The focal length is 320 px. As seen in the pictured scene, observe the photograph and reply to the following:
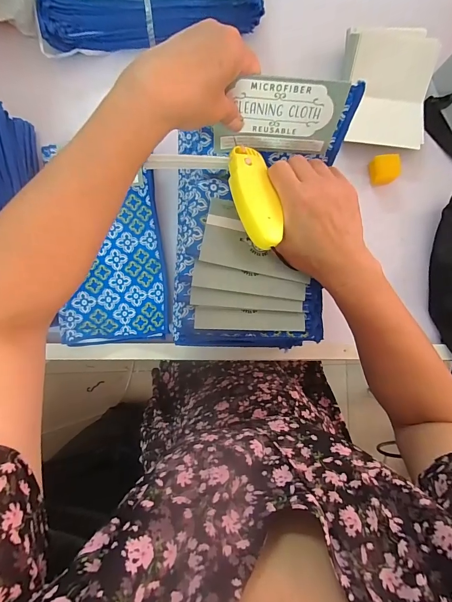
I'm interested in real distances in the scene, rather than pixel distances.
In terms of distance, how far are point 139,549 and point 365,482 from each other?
0.569ft

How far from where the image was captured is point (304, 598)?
0.615 feet

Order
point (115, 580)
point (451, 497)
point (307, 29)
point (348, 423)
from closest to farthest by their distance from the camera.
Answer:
point (115, 580) → point (451, 497) → point (307, 29) → point (348, 423)

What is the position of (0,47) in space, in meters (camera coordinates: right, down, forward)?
(-0.381, -0.429, 0.533)

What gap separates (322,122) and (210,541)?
0.357 metres

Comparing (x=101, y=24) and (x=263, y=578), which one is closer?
(x=263, y=578)

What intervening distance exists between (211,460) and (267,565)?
7.8 cm

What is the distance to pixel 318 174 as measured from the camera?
296 mm

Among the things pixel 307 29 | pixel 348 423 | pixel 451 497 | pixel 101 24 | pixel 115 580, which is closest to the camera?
pixel 115 580

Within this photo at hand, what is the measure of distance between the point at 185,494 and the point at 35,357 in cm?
15.2

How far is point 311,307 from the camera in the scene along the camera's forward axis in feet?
1.113

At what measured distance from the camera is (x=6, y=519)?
0.173 metres

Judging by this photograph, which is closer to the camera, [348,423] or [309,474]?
[309,474]

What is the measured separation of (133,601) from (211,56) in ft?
1.129

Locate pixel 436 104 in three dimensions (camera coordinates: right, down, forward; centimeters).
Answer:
(32.9, -30.7, 49.2)

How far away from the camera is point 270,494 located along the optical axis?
0.239m

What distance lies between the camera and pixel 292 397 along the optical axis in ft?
1.536

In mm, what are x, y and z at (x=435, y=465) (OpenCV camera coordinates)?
(184, 144, 276)

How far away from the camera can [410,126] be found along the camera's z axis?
490 millimetres

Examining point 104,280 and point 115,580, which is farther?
point 104,280

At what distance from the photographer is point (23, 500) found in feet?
0.617

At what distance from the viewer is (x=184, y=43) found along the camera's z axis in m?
0.226

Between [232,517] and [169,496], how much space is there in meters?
0.047
